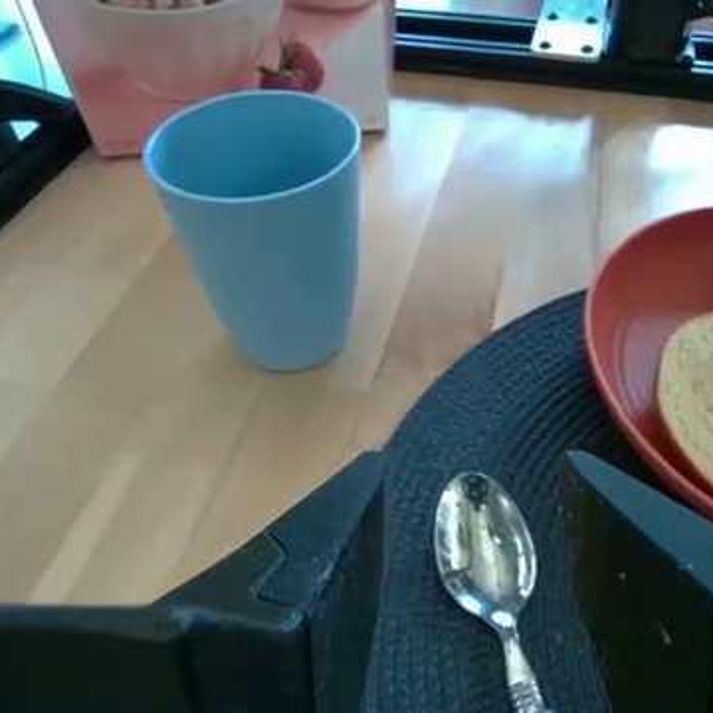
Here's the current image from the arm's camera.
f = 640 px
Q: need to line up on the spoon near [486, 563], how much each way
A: 0.014 m right, 0.080 m down
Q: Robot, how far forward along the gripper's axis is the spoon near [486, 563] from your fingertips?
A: 0.081 m
